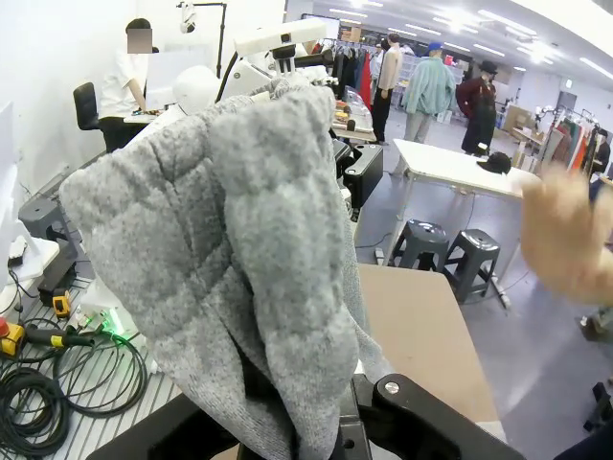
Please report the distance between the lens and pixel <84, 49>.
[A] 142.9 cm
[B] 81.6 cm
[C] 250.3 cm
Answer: C
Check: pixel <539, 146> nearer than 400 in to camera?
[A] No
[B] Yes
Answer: B
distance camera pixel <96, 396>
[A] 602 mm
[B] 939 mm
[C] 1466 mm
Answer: A
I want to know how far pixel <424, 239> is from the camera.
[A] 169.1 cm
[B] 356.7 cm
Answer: A
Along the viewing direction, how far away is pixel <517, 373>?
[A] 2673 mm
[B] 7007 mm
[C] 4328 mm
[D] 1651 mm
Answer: D
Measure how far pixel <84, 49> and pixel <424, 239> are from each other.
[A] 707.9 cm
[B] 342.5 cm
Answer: B
